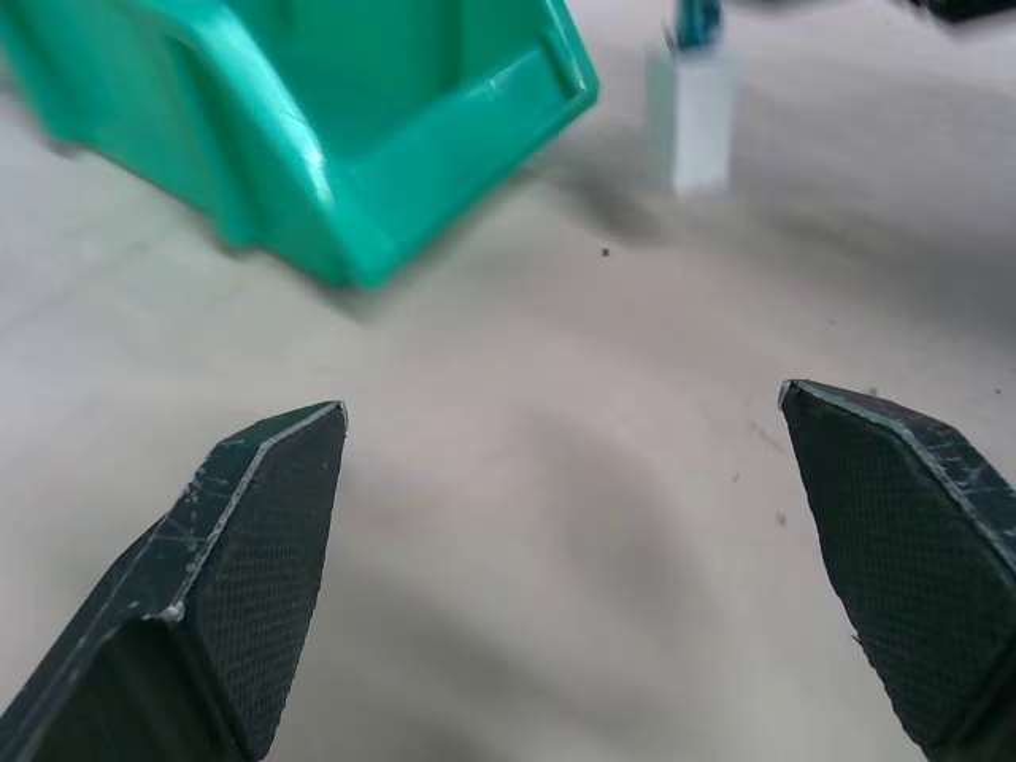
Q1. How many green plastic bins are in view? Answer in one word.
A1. One

Q2. Judging by the image, how wide do you think the thing located at 694,129 is in centimeters?
A2. 2.5

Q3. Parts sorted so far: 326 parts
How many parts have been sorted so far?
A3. So far, 326 parts have been sorted.

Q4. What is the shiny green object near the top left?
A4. It is a plastic bin with an open front.

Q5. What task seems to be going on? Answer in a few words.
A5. Possibly picking and sorting small objects

